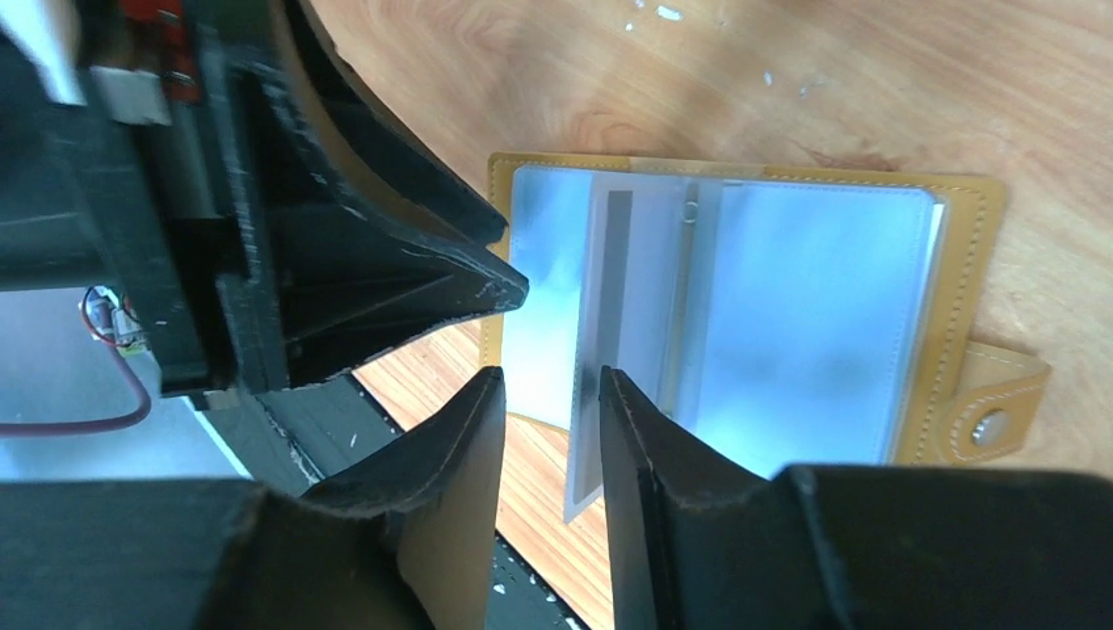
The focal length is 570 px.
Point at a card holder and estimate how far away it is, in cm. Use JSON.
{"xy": [771, 285], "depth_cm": 16.6}
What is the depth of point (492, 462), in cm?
12.2
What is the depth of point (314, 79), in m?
0.135
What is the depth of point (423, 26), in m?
0.224
